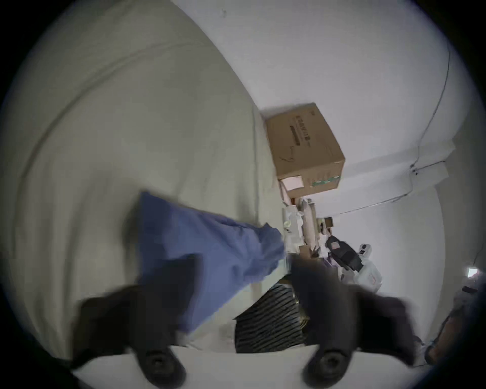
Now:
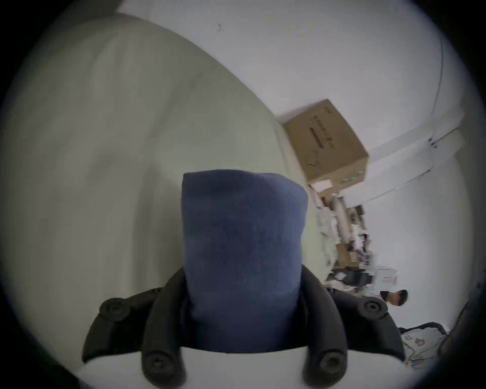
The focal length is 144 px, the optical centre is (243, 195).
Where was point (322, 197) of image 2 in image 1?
[291, 198]
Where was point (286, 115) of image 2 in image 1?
[270, 110]
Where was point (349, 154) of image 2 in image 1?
[326, 154]
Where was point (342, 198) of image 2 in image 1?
[312, 205]
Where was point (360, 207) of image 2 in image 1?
[330, 218]
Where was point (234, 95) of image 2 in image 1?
[218, 69]
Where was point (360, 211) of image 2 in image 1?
[330, 223]
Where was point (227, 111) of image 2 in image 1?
[204, 73]
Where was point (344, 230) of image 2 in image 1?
[310, 233]
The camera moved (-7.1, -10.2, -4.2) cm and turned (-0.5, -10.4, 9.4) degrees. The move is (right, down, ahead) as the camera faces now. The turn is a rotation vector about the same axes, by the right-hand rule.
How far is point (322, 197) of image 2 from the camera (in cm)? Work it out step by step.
Match in image 1: (291, 198)
Lens distortion: too large to triangulate
Estimated depth ≈ 128.7 cm
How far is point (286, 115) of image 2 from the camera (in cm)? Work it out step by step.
Match in image 1: (270, 110)
Lens distortion: too large to triangulate
Estimated depth ≈ 107.7 cm
